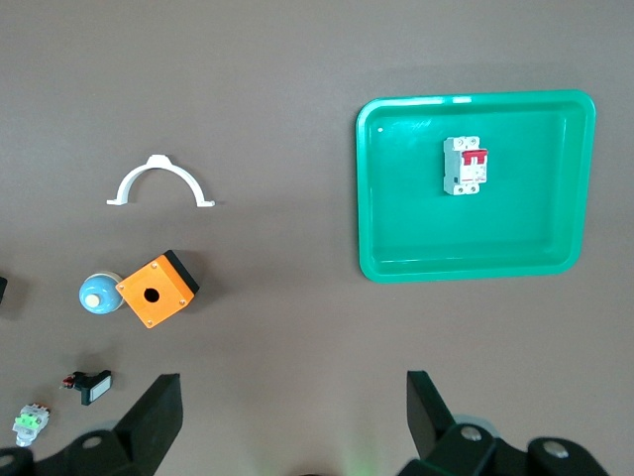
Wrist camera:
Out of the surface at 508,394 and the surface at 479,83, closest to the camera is the surface at 479,83.
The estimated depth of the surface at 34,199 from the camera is 563 mm.
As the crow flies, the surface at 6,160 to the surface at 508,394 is 872 mm.
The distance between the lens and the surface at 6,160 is 549 mm.
